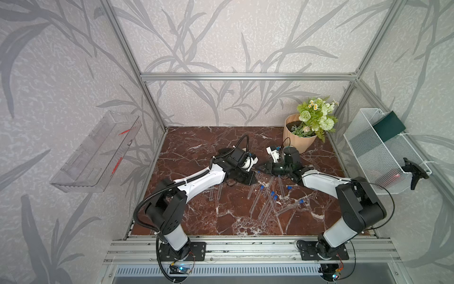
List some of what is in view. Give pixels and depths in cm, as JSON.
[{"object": "white wire mesh basket", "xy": [361, 135], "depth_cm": 104.5}, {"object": "green white artificial flowers", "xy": [313, 122], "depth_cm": 88.2}, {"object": "aluminium front rail", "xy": [266, 250], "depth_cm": 76.6}]
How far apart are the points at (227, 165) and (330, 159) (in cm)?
73.8
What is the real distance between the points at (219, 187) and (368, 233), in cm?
73.5
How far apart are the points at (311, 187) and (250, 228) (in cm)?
36.7
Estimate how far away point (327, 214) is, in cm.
85.4
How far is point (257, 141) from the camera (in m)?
1.155
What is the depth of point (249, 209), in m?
0.862
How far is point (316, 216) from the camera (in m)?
0.847
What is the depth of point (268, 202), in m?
0.888
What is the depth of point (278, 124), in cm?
126.5
